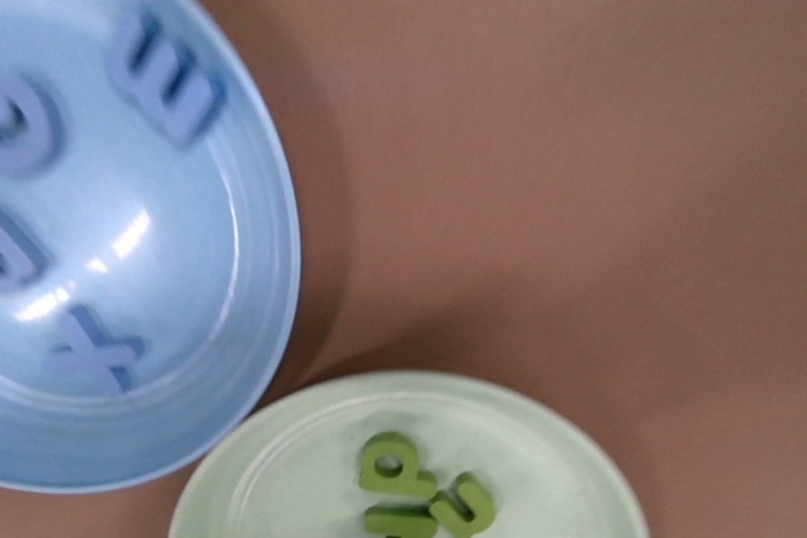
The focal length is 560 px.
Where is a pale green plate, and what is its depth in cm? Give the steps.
Location: (560, 476)
Endpoints: (170, 531), (648, 531)
Size in pixels = 648 - 170 = 478 px
Real size ≈ 18.5 cm
Depth = focal length × real size / size in pixels = 560 × 18.5 / 478 = 21.7 cm
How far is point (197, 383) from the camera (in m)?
0.22
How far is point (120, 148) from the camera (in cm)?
19.4
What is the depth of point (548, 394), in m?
0.23
